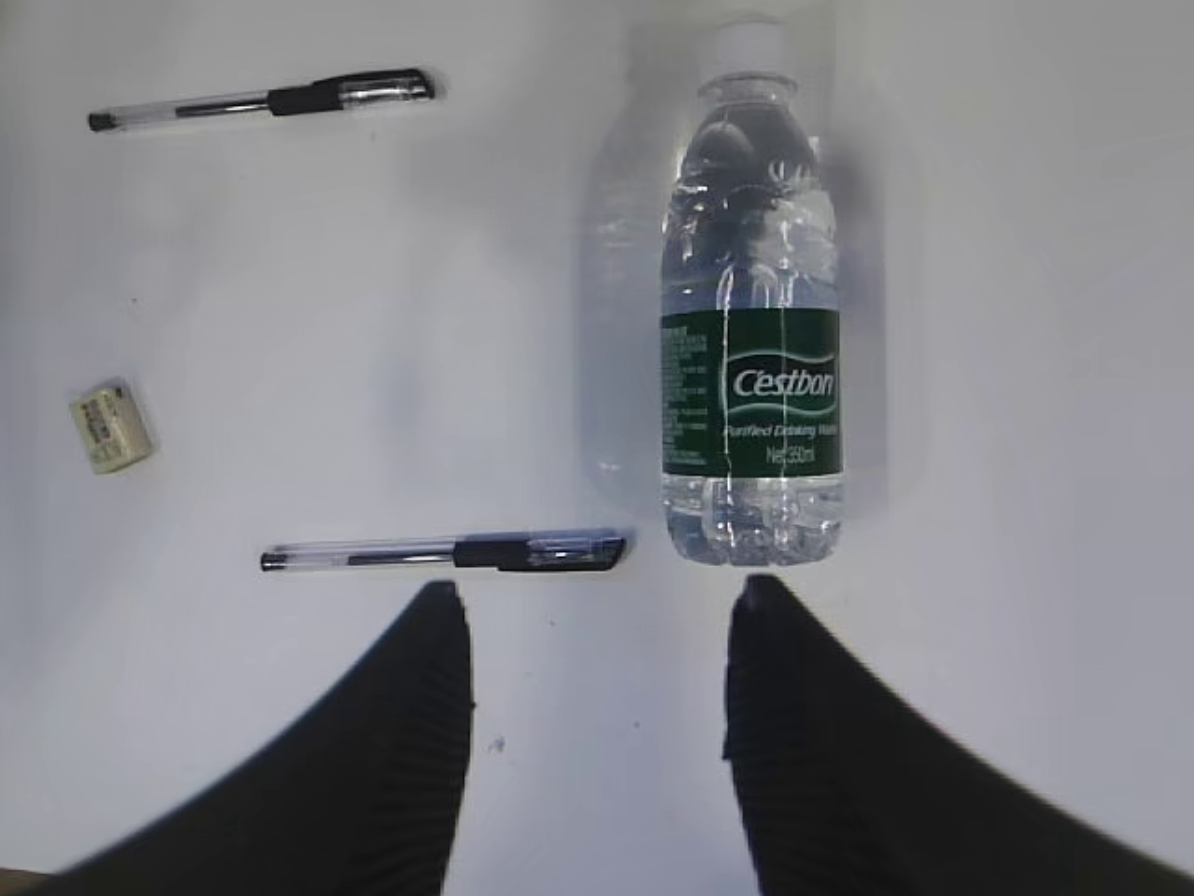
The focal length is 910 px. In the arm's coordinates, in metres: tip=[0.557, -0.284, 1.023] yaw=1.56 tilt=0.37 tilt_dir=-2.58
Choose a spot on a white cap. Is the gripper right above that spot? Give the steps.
White cap: at (749, 45)
Going straight down, the gripper lands at: (695, 429)
Error right in the picture ≈ 0.014 m
Error up in the picture ≈ 0.123 m
Picture right, in the arm's axes = (cos(yaw), sin(yaw)) = (cos(1.56), sin(1.56)) = (0.011, 1.000)
Picture up, in the arm's axes = (-sin(yaw), cos(yaw)) = (-1.000, 0.011)
Move = error right × picture right + error up × picture up = 0.014 × (0.011, 1.000) + 0.123 × (-1.000, 0.011) = (-0.123, 0.015) m
Target = tip + move = (0.557, -0.284) + (-0.123, 0.015) = (0.434, -0.269) m
Distance to move = √((-0.123)² + 0.015²) = 0.124 m
Lined up (within 0.02 m)? 0.124 ≥ 0.02, so no
